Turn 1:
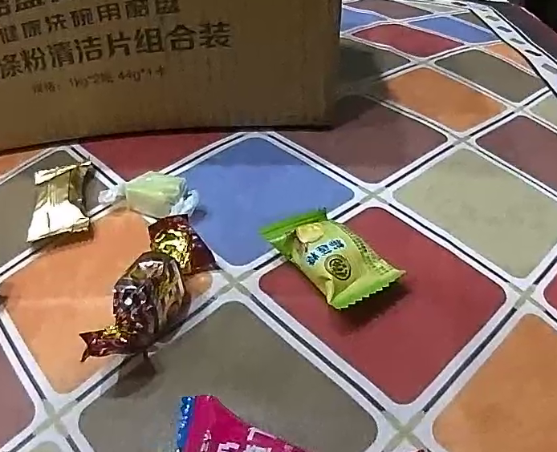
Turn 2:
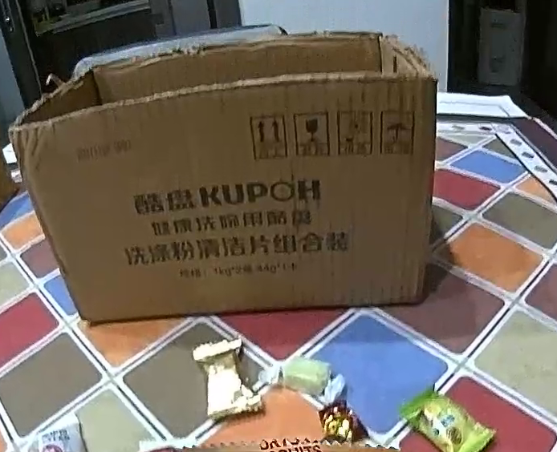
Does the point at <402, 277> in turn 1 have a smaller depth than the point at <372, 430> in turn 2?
yes

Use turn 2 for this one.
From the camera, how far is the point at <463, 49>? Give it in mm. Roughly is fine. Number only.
3332

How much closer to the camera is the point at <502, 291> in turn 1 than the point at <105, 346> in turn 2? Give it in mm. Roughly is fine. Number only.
140

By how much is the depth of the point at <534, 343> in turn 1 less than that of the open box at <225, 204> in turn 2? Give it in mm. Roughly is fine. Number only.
122

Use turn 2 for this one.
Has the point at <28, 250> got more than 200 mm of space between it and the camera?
yes

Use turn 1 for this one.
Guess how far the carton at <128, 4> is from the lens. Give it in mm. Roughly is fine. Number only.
203

